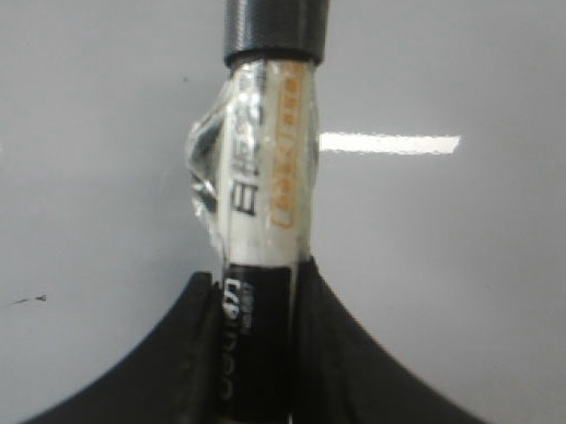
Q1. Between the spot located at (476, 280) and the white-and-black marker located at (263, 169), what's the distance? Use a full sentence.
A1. distance from the spot located at (476, 280) to the white-and-black marker located at (263, 169) is roughly 9.0 centimetres

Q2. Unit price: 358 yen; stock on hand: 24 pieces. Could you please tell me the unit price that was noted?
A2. The unit price noted is 358 yen.

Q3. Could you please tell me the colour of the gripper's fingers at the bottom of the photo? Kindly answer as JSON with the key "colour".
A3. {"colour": "black"}

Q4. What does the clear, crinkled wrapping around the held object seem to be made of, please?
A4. The wrapping seems to be made of thin, clear plastic.

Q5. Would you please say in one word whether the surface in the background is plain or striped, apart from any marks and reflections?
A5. Plain

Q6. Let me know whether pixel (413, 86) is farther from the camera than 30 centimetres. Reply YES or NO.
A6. NO

